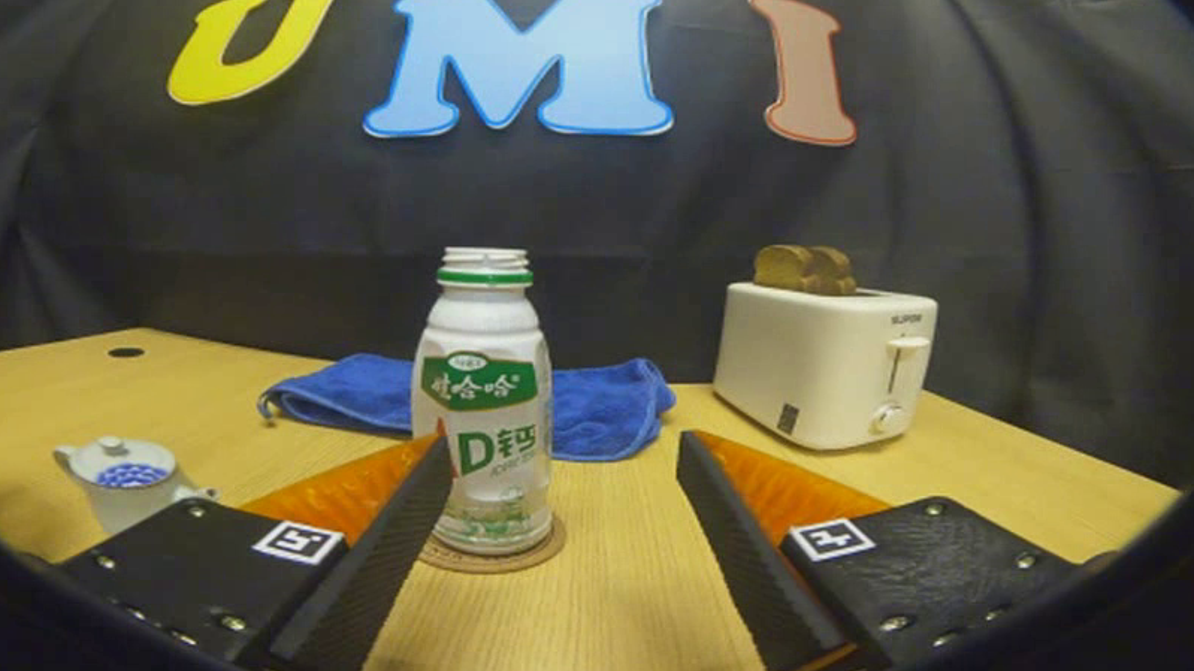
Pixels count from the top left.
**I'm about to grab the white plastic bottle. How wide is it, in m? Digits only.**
0.059

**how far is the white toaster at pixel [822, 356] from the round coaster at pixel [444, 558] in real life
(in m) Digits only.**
0.312

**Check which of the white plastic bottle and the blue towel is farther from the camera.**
blue towel

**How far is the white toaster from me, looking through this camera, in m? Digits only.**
0.300

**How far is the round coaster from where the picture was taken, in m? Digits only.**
0.188

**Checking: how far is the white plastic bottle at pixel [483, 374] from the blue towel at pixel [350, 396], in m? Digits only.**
0.241

